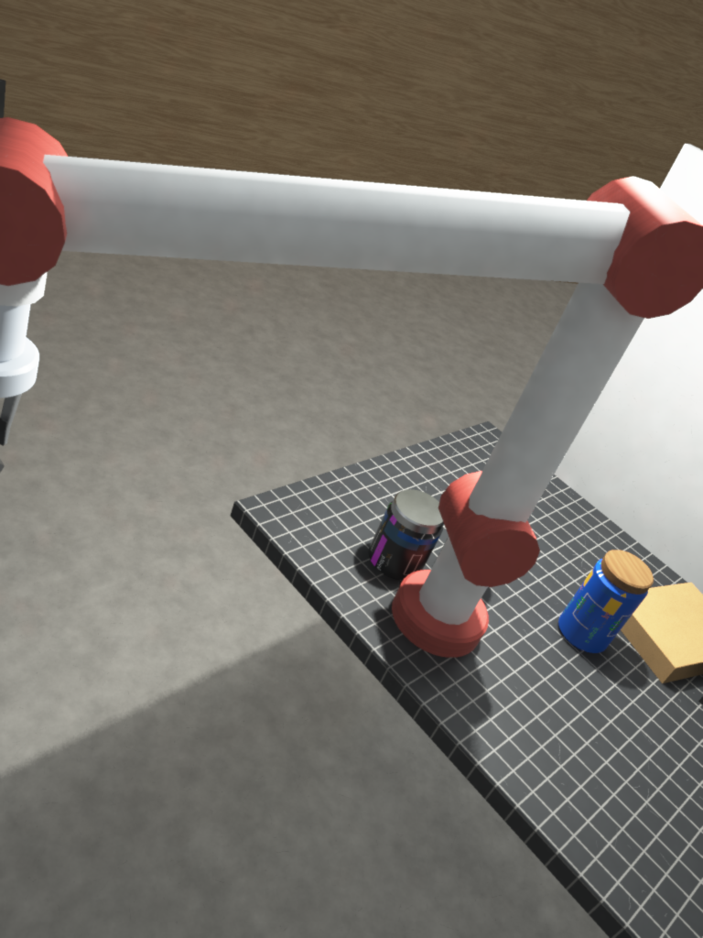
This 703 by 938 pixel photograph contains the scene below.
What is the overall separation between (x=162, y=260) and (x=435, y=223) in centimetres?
323.5

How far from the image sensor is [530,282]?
4975 millimetres

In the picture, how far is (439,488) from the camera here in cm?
125.1

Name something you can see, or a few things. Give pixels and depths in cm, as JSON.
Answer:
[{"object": "box", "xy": [669, 631], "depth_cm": 109.9}]

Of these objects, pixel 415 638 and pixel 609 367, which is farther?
pixel 415 638

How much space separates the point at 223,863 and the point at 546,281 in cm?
421.9

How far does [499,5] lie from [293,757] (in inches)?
137.39

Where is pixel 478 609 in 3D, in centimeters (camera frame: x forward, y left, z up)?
(101.0, -15.8, -17.5)

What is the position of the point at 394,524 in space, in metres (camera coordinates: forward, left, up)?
(1.014, -0.054, -0.069)

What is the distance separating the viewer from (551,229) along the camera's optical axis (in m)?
0.668

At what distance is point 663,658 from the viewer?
3.480 feet

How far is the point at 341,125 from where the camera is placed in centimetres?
383.5

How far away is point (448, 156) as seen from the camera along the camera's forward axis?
4.193 meters

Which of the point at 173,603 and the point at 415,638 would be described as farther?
the point at 173,603

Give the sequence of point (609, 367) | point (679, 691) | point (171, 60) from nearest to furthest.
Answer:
point (609, 367) < point (679, 691) < point (171, 60)

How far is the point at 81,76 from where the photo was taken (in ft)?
10.610

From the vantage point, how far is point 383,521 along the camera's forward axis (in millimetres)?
1038

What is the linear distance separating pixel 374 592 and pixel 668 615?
0.426 metres
